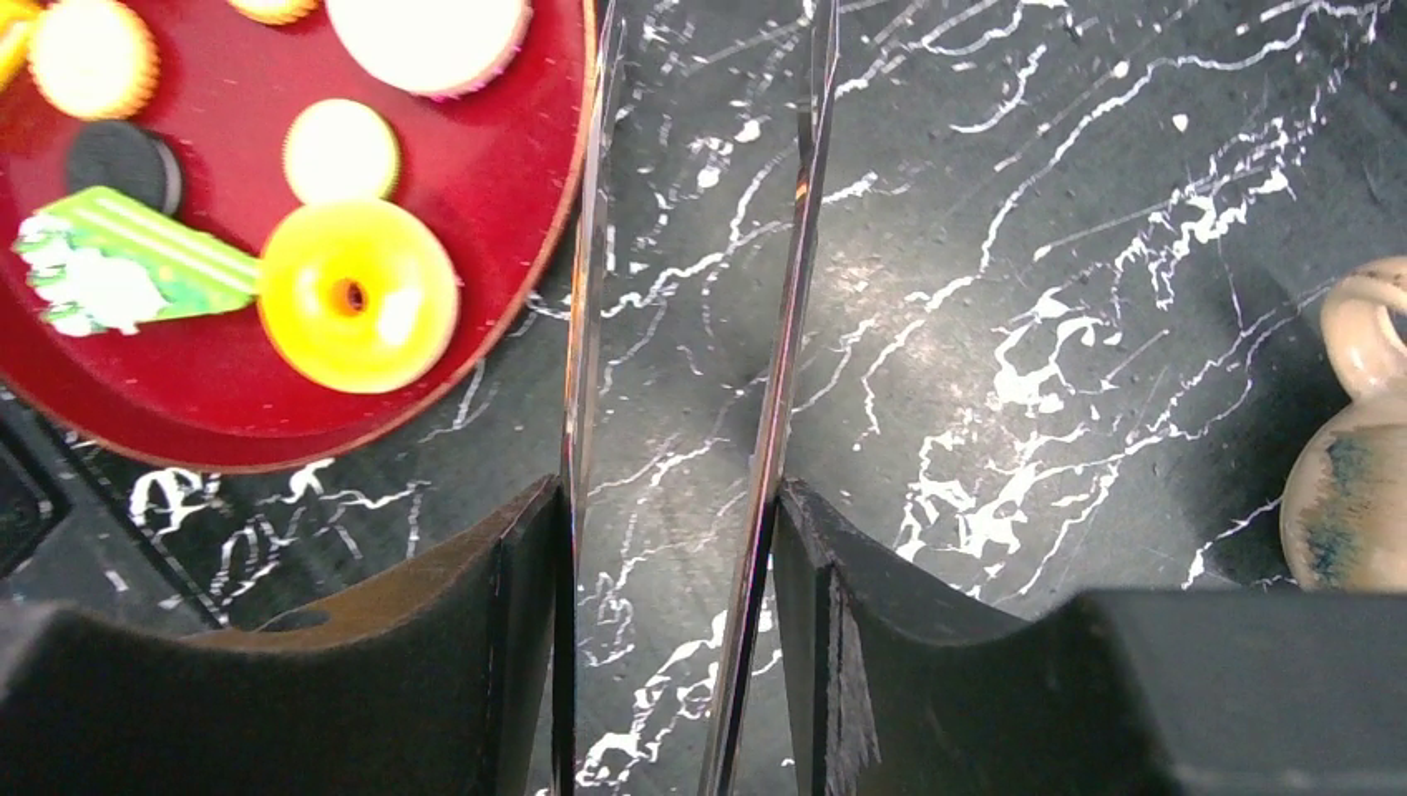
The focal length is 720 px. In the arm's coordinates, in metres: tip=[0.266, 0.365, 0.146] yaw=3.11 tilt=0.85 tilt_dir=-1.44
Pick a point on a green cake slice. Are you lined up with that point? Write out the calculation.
Green cake slice: at (116, 264)
Where the gripper would land if lowered vertically: (737, 438)
Gap right in the picture ≈ -0.216 m
Gap up in the picture ≈ 0.063 m
Picture right, in the arm's axes = (cos(yaw), sin(yaw)) = (cos(3.11), sin(3.11)) = (-1.000, 0.032)
Picture up, in the arm's axes = (-sin(yaw), cos(yaw)) = (-0.032, -1.000)
Move = gap right × picture right + gap up × picture up = -0.216 × (-1.000, 0.032) + 0.063 × (-0.032, -1.000) = (0.214, -0.070) m
Target = tip + move = (0.266, 0.365) + (0.214, -0.070) = (0.480, 0.295) m
Length of the move = √(0.214² + (-0.070)²) = 0.225 m
Lined up (within 0.02 m)? 0.225 ≥ 0.02, so no
